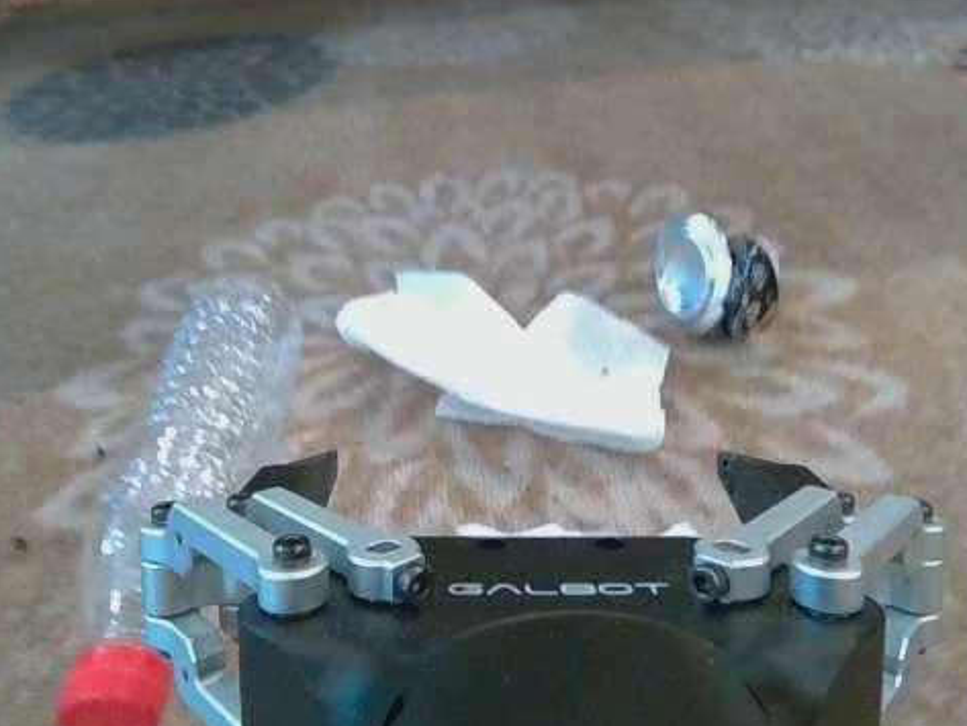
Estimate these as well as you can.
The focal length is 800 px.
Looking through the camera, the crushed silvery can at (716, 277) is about 41.6 centimetres away.
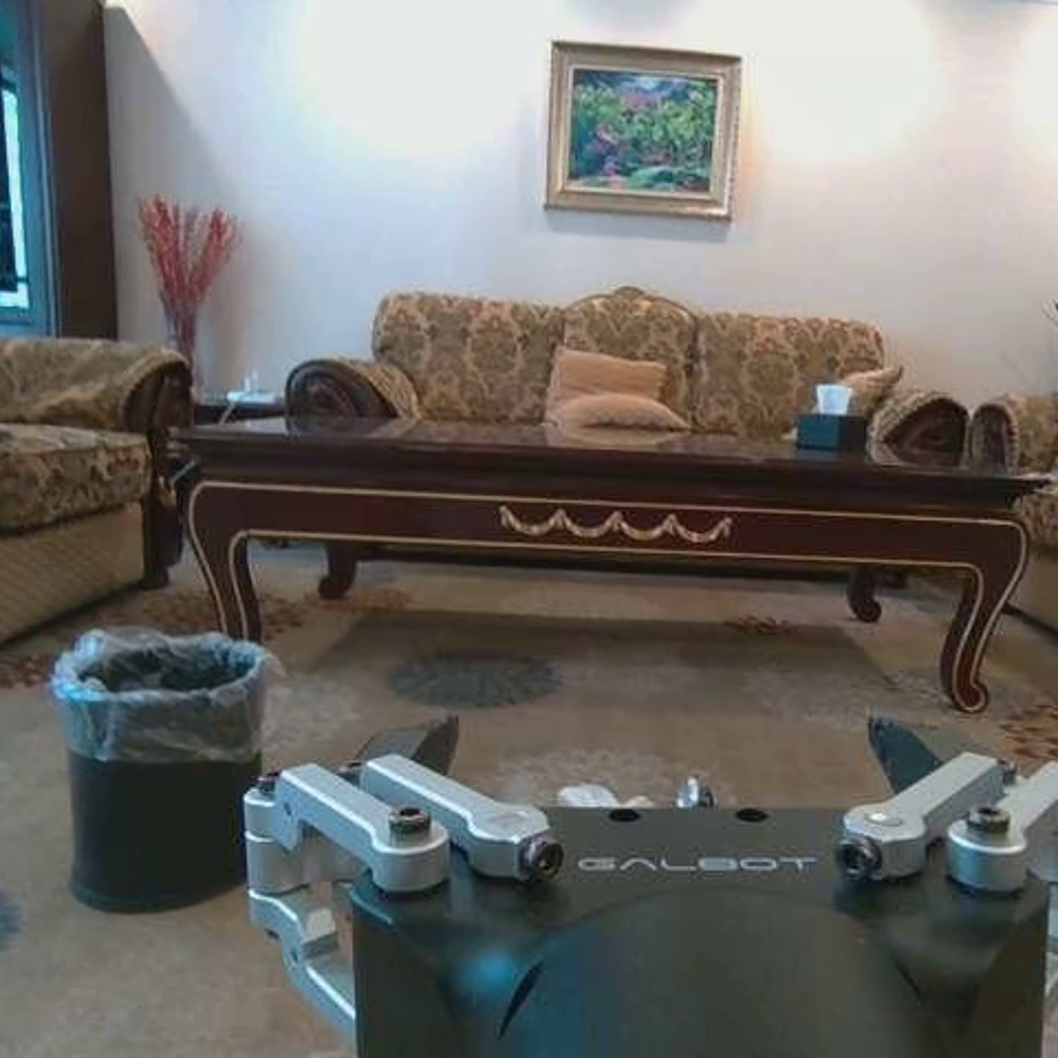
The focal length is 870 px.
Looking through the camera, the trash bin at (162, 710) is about 97.1 centimetres away.
